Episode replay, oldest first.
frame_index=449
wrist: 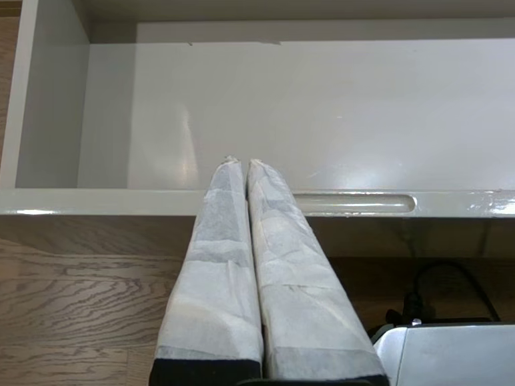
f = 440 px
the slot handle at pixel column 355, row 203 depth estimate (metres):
0.30
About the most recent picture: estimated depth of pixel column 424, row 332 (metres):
0.62
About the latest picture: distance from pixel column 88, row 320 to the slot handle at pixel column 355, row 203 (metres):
0.70
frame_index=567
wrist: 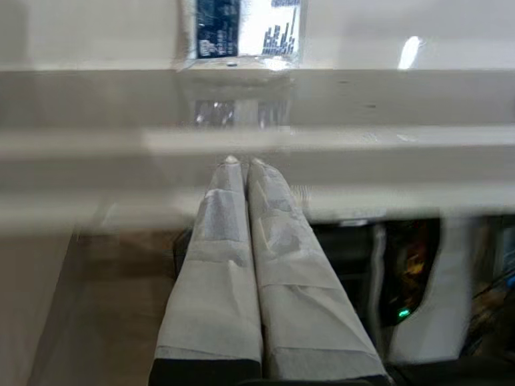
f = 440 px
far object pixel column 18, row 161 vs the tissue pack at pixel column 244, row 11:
tissue pack at pixel column 244, row 11
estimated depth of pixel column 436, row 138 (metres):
0.32
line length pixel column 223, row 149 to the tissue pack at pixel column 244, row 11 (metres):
0.15
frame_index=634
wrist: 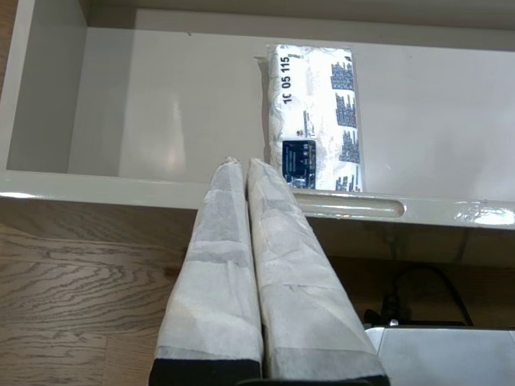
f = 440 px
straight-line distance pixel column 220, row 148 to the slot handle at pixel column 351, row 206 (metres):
0.25
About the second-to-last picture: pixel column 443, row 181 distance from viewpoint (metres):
0.28
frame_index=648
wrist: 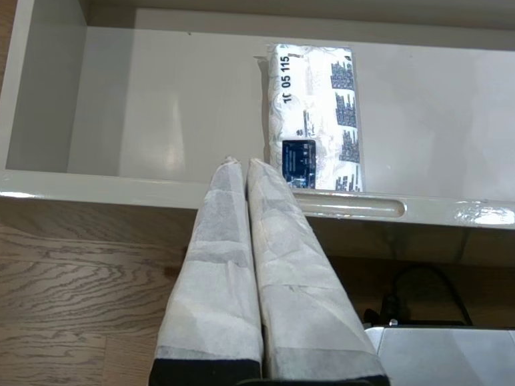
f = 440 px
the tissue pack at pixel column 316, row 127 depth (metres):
0.50
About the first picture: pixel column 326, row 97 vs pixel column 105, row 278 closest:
pixel column 326, row 97
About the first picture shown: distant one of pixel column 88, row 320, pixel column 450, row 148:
pixel column 88, row 320
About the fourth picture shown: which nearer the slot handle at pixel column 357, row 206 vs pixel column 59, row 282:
slot handle at pixel column 357, row 206
